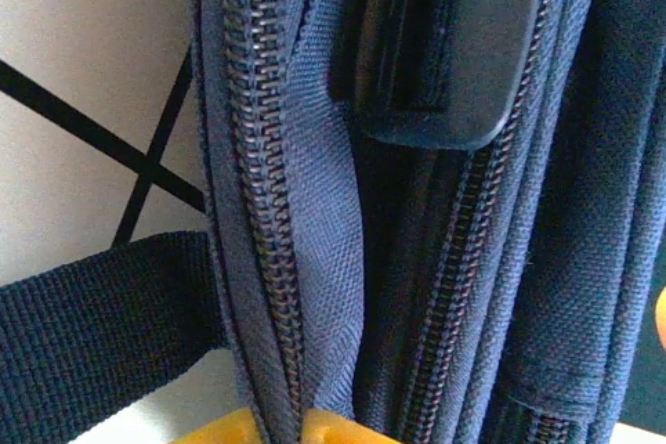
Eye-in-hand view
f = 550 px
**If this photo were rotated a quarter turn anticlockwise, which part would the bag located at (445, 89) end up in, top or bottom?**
top

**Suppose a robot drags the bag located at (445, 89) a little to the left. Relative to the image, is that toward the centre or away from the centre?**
toward the centre

